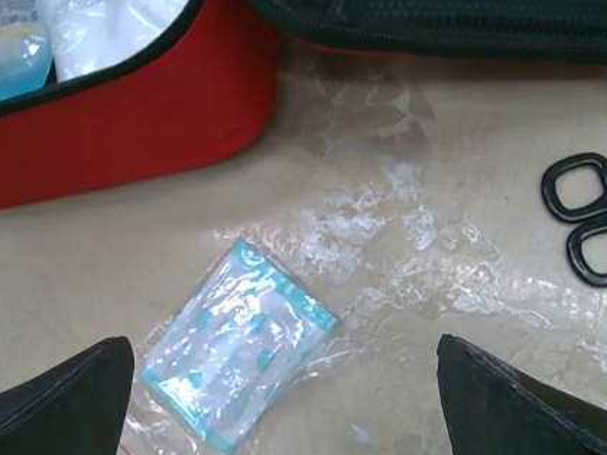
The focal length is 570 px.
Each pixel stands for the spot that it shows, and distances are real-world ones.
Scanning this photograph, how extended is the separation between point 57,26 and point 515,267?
25.6cm

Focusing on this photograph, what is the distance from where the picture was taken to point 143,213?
0.315 m

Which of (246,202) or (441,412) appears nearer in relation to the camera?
(441,412)

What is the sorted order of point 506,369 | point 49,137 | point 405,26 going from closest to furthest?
point 506,369 < point 405,26 < point 49,137

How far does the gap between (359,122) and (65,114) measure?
5.62 inches

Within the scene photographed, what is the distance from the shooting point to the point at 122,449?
0.286 m

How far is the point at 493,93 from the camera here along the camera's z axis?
289mm

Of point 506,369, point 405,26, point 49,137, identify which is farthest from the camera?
point 49,137

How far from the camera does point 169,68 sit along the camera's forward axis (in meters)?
0.217

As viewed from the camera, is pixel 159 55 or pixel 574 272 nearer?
pixel 159 55

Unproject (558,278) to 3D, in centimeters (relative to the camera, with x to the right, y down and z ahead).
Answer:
(11.7, 2.3, 26.2)

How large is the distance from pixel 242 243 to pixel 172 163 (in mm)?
53

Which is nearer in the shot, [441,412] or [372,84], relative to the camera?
[441,412]

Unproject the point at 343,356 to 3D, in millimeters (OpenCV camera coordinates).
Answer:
(19, 63, 273)

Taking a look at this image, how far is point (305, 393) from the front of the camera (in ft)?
0.896

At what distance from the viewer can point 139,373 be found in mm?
292

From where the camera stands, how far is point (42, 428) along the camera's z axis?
9.2 cm

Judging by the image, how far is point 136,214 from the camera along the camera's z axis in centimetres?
31.5

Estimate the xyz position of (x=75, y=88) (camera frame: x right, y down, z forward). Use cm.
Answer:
(-8.5, -5.2, 21.5)

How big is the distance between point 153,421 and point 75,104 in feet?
0.529

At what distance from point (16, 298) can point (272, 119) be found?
0.179m

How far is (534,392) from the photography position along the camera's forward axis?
103 mm
